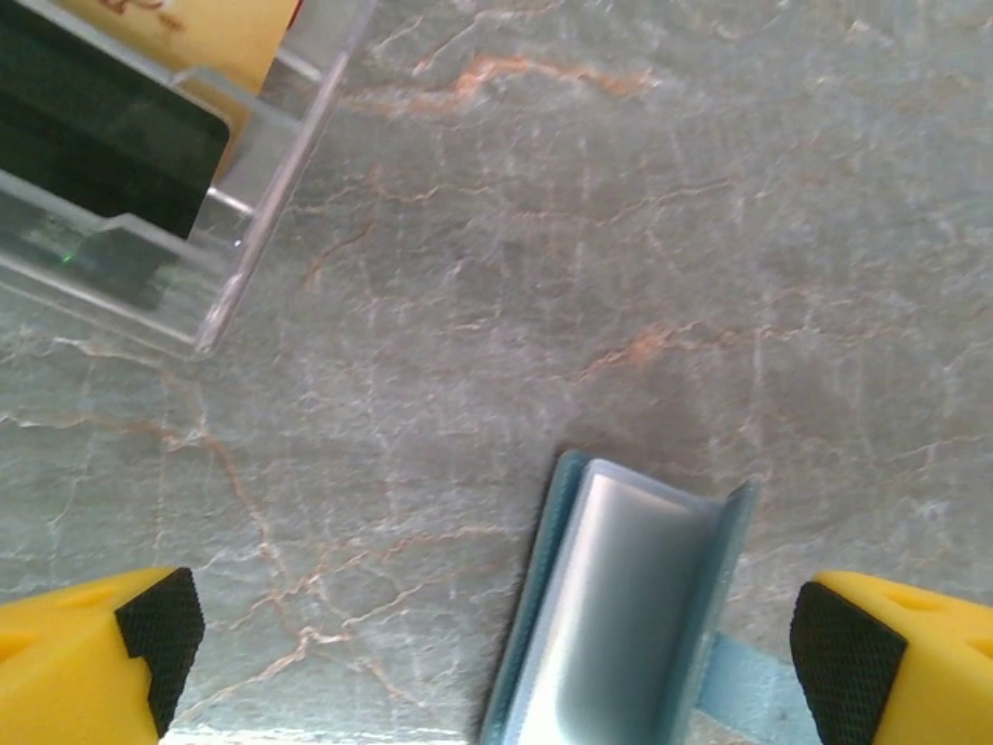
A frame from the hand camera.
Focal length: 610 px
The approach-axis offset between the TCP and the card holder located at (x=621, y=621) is 0.089 meters.
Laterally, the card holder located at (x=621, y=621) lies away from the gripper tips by 0.045 meters right.
